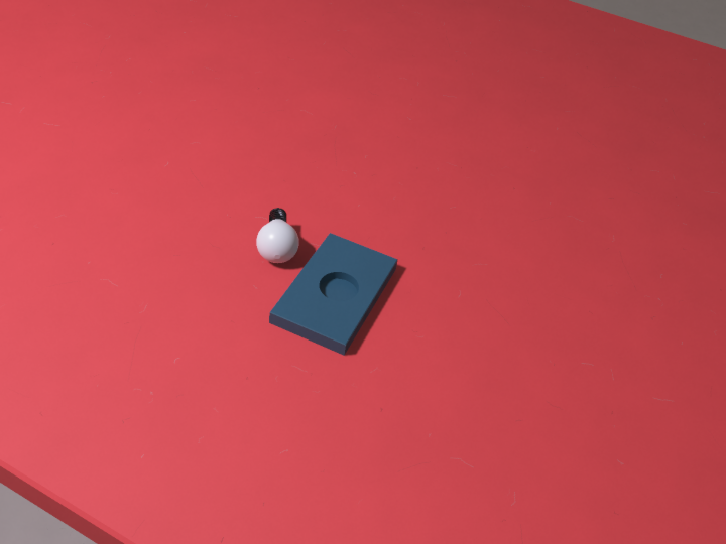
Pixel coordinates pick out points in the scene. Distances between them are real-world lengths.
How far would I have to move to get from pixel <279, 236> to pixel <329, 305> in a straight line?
6 centimeters
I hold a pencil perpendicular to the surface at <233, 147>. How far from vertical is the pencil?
0 deg
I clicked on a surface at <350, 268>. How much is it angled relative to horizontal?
1 deg
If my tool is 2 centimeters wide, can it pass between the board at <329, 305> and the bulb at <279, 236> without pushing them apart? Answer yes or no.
No
